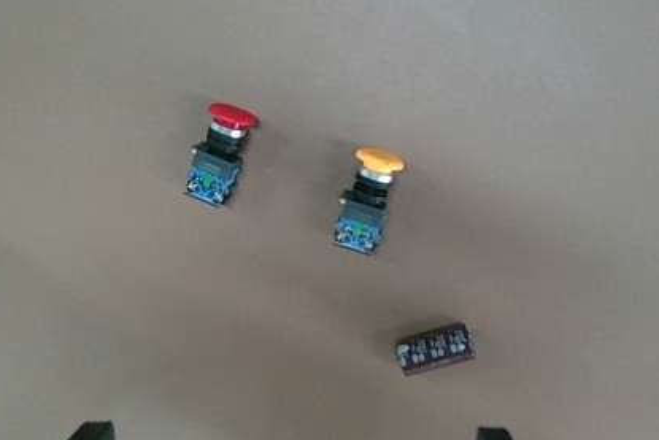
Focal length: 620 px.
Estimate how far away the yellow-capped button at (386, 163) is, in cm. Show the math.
Real span ≈ 3.8 cm
Opposite edges: (357, 156), (404, 168)
Apparent span = √((404 − 357)² + (168 − 156)²) = 49 px
Depth = focal length × real span / apparent span = 620 × 3.8 / 49 = 48.1 cm
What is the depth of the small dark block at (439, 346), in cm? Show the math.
Real span ≈ 6.3 cm
Opposite edges: (397, 358), (470, 339)
Apparent span = √((470 − 397)² + (358 − 339)²) = 75 px
Depth = focal length × real span / apparent span = 620 × 6.3 / 75 = 52.1 cm
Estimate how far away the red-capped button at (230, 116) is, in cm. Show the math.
Real span ≈ 3.8 cm
Opposite edges: (208, 109), (254, 124)
Apparent span = √((254 − 208)² + (124 − 109)²) = 48 px
Depth = focal length × real span / apparent span = 620 × 3.8 / 48 = 49.1 cm
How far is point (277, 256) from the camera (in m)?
0.531
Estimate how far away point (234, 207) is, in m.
0.525
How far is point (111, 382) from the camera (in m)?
0.581
